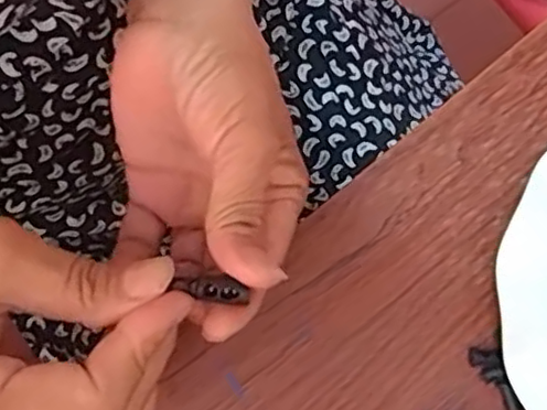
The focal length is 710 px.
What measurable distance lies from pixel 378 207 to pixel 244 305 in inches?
4.25

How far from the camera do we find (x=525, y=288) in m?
0.305

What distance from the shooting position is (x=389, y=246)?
1.066 feet

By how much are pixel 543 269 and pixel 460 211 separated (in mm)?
44

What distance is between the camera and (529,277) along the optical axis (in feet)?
1.006

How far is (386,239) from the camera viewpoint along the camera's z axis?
1.067 feet

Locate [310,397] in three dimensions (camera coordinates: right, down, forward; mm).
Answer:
(17, 86, 317)

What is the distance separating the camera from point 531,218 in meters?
0.307

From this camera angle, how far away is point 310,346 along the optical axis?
319 millimetres

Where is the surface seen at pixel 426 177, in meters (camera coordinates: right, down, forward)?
(0.072, -0.013, 0.329)

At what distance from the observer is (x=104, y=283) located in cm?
23.3

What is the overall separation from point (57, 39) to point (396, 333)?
0.195 m

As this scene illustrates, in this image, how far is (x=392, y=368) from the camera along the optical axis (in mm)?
320

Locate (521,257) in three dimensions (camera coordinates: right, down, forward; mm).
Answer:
(108, 23, 306)

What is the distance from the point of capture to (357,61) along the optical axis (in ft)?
1.494
